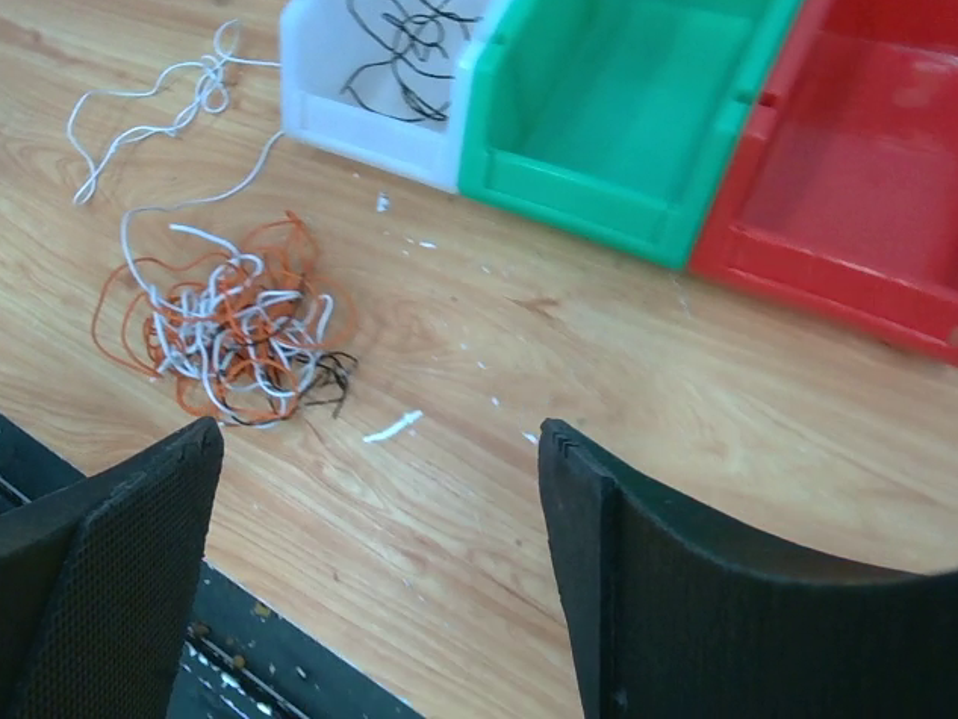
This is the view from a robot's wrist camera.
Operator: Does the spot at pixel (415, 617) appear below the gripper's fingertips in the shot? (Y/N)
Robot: Y.
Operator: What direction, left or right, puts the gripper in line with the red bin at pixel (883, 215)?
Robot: To line up with the red bin at pixel (883, 215), the gripper must shift right.
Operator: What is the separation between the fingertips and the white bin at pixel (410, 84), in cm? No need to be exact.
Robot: The white bin at pixel (410, 84) is located 32cm from the end effector's fingertips.
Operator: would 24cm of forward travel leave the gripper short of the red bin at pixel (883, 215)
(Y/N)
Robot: N
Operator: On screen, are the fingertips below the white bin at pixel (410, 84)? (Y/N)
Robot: Y.
